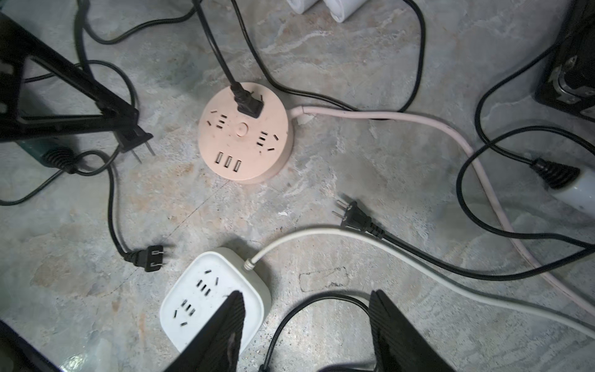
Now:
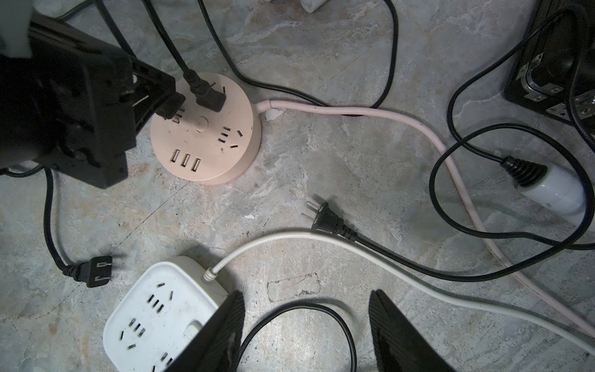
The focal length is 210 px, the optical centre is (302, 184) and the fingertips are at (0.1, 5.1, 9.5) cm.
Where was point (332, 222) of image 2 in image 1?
[361, 220]
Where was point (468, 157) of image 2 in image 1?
[496, 159]
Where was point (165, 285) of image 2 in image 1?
[212, 272]
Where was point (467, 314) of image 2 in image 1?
[493, 312]
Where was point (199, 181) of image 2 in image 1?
[238, 181]
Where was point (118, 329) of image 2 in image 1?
[172, 309]
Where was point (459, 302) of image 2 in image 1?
[485, 299]
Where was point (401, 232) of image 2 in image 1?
[427, 230]
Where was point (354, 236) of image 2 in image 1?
[381, 233]
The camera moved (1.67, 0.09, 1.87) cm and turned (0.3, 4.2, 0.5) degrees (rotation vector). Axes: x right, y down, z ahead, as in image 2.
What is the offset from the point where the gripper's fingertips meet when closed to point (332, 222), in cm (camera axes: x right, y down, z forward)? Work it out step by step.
Match in image 1: (361, 220)
Lens distortion: small
Without the rotation = (361, 220) rotated by (-0.3, -4.2, -0.5) degrees = (345, 220)
Shift in x = 345 - 332 = 13 px
Pixels from centre = 345 - 302 = 43 px
Depth = (focal length * move right - pixels from centre * move ahead) / shift = (210 * 1.67 - 43 * 1.87) / 13 = (350.7 - 80.41) / 13 = 270.29 / 13 = 20.8 cm
Right of the camera ≈ 3.0 cm
Down from the camera ≈ 3.6 cm
From the fingertips = (right, down, depth) - fingertips = (3.0, 3.6, 20.8) - (0.1, 5.1, 9.5) = (2.9, -1.5, 11.3) cm
Would closing now pinch that exact spot? no
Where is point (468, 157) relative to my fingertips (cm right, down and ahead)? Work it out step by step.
Match in image 1: (496, 159)
Lens distortion: small
Without the rotation = (496, 159) rotated by (-0.3, -4.2, -0.5) degrees = (469, 160)
Shift in y = 160 - 157 = 3 px, too small to triangulate
Depth by eye ≈ 22.5 cm
Right of the camera ≈ 17.8 cm
Down from the camera ≈ -2.6 cm
From the fingertips = (right, down, depth) - fingertips = (17.8, -2.6, 22.5) - (0.1, 5.1, 9.5) = (17.7, -7.7, 13.0) cm
Would closing now pinch that exact spot? no
